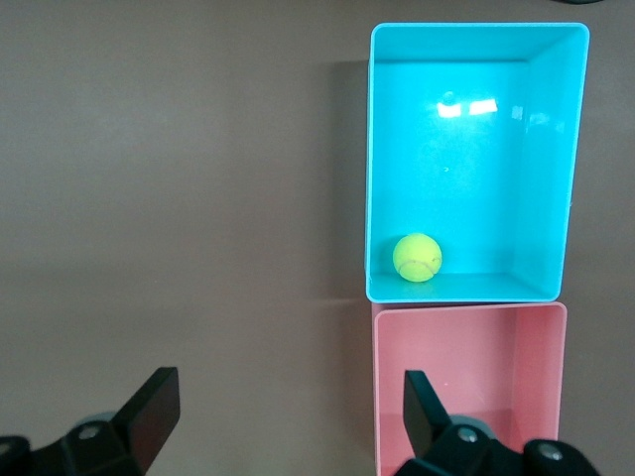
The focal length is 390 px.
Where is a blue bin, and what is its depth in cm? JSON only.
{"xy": [474, 103], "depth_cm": 53.1}
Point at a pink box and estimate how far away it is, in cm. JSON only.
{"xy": [490, 359], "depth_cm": 58.9}
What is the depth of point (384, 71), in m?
0.524
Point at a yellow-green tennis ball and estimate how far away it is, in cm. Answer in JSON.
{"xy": [418, 260], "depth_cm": 50.1}
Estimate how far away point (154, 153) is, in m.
0.539
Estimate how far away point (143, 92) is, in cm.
52.6
